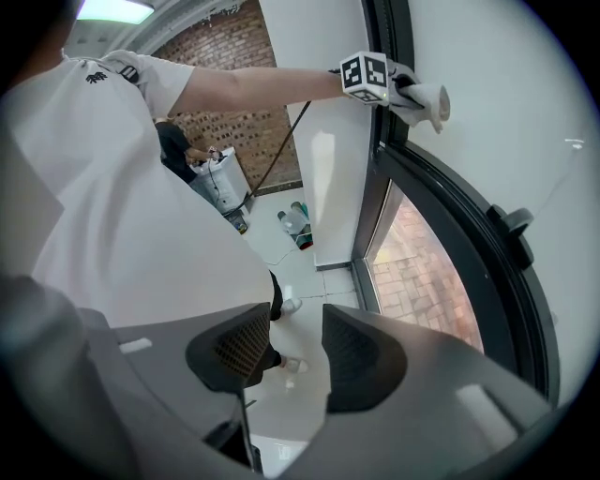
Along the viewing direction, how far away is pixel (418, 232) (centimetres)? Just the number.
112.9
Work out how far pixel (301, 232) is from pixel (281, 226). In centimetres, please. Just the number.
31.3
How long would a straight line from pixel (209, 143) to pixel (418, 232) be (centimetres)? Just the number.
234.9
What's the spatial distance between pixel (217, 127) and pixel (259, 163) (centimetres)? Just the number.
59.4
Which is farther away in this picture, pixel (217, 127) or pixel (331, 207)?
pixel (217, 127)
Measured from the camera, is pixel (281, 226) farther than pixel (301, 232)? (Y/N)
Y
